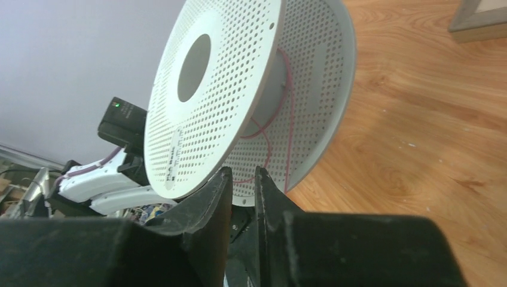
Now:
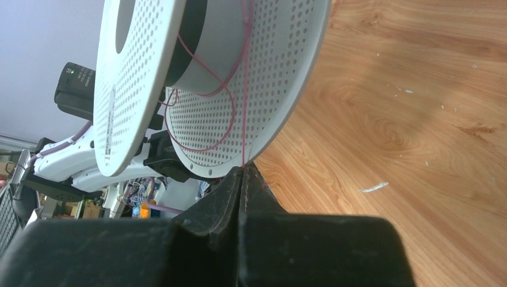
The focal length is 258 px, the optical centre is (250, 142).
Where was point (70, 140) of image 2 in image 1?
[98, 164]
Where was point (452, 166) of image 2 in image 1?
[450, 213]
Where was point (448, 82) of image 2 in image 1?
[444, 140]
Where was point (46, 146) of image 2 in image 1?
[73, 167]
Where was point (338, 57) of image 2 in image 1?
[348, 108]
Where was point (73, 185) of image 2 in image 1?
[91, 206]
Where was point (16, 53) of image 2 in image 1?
[55, 80]
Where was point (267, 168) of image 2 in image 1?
hidden
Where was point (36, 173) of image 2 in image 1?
[60, 192]
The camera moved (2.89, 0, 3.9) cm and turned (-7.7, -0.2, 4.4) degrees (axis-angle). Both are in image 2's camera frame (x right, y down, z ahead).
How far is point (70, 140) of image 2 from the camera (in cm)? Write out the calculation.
Same point in image 1: (98, 164)
Lens distortion: small
With the camera's turn undone = (98, 164) rotated by (7.7, 0.2, -4.4) degrees = (101, 141)
Parallax in x = 101 - 70 = 31 px
Pixels from centre = 101 - 250 = -149 px
Depth = (focal length * move right - pixels from centre * move ahead) / parallax = (258 * 2.89 - (-149) * 3.9) / 31 = (745.62 - (-581.1)) / 31 = 1326.72 / 31 = 42.8 cm
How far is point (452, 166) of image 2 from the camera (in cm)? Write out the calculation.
Same point in image 1: (450, 213)
Lens distortion: small
With the camera's turn undone = (450, 213) rotated by (7.7, 0.2, -4.4) degrees = (450, 162)
Parallax in y = 162 - 166 = -4 px, too small to triangulate
Depth by eye: about 21.2 cm
